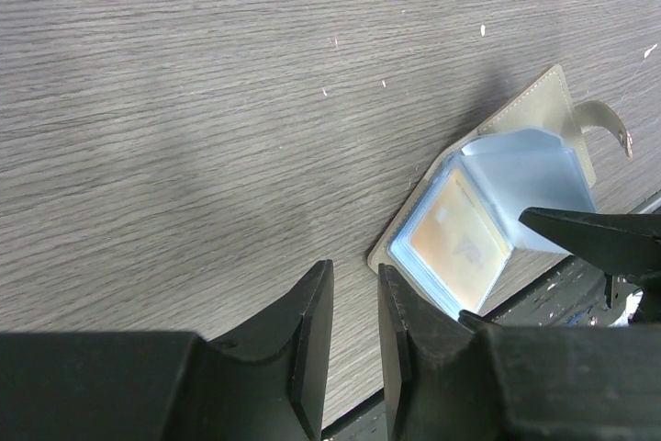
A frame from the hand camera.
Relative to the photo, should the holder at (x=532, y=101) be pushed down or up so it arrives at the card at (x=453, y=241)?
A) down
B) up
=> A) down
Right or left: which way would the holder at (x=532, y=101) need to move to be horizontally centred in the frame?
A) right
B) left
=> B) left
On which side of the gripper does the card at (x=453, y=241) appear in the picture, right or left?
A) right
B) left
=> A) right
